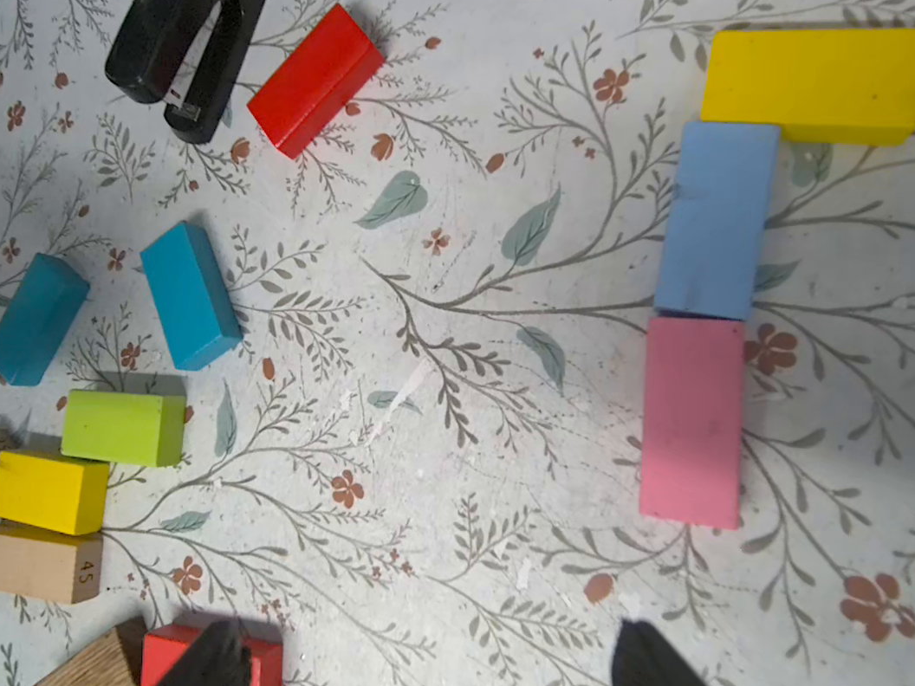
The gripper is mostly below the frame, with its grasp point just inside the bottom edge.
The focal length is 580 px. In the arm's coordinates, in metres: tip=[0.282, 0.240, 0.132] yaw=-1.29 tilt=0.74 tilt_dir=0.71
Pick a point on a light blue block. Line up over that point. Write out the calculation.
Light blue block: pixel (729, 154)
Spot straight below the gripper: (559, 541)
Error right in the image ≈ 0.063 m
Error up in the image ≈ 0.119 m
Image right, in the arm's axes = (cos(yaw), sin(yaw)) = (cos(-1.29), sin(-1.29)) = (0.277, -0.961)
Image up, in the arm's axes = (-sin(yaw), cos(yaw)) = (0.961, 0.277)
Move = error right × image right + error up × image up = 0.063 × (0.277, -0.961) + 0.119 × (0.961, 0.277) = (0.132, -0.028) m
Target = tip + move = (0.282, 0.240) + (0.132, -0.028) = (0.414, 0.212) m
Distance to move = √(0.132² + (-0.028)²) = 0.135 m
Already lined up (within 0.02 m)? 0.135 ≥ 0.02, so no
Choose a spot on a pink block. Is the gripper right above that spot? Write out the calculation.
Pink block: pixel (694, 349)
Spot straight below the gripper: (559, 541)
Error right in the image ≈ 0.049 m
Error up in the image ≈ 0.060 m
Image right, in the arm's axes = (cos(yaw), sin(yaw)) = (cos(-1.29), sin(-1.29)) = (0.277, -0.961)
Image up, in the arm's axes = (-sin(yaw), cos(yaw)) = (0.961, 0.277)
Move = error right × image right + error up × image up = 0.049 × (0.277, -0.961) + 0.060 × (0.961, 0.277) = (0.071, -0.030) m
Target = tip + move = (0.282, 0.240) + (0.071, -0.030) = (0.353, 0.210) m
Distance to move = √(0.071² + (-0.030)²) = 0.077 m
Lined up (within 0.02 m)? 0.077 ≥ 0.02, so no
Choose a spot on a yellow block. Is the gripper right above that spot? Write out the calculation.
Yellow block: pixel (833, 86)
Spot straight below the gripper: (559, 541)
Error right in the image ≈ 0.093 m
Error up in the image ≈ 0.135 m
Image right, in the arm's axes = (cos(yaw), sin(yaw)) = (cos(-1.29), sin(-1.29)) = (0.277, -0.961)
Image up, in the arm's axes = (-sin(yaw), cos(yaw)) = (0.961, 0.277)
Move = error right × image right + error up × image up = 0.093 × (0.277, -0.961) + 0.135 × (0.961, 0.277) = (0.155, -0.052) m
Target = tip + move = (0.282, 0.240) + (0.155, -0.052) = (0.437, 0.188) m
Distance to move = √(0.155² + (-0.052)²) = 0.163 m
Lined up (within 0.02 m)? 0.163 ≥ 0.02, so no
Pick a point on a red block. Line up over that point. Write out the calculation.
Red block: pixel (335, 57)
Spot straight below the gripper: (559, 541)
Error right in the image ≈ -0.086 m
Error up in the image ≈ 0.184 m
Image right, in the arm's axes = (cos(yaw), sin(yaw)) = (cos(-1.29), sin(-1.29)) = (0.277, -0.961)
Image up, in the arm's axes = (-sin(yaw), cos(yaw)) = (0.961, 0.277)
Move = error right × image right + error up × image up = -0.086 × (0.277, -0.961) + 0.184 × (0.961, 0.277) = (0.153, 0.134) m
Target = tip + move = (0.282, 0.240) + (0.153, 0.134) = (0.435, 0.374) m
Distance to move = √(0.153² + 0.134²) = 0.203 m
Already lined up (within 0.02 m)? 0.203 ≥ 0.02, so no
